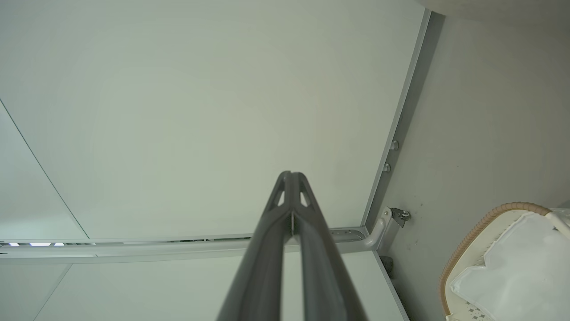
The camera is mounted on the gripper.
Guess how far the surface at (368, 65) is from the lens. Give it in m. Around 0.603 m.
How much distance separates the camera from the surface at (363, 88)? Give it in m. 0.638 m or so.
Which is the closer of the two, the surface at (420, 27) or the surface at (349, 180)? The surface at (420, 27) is closest.
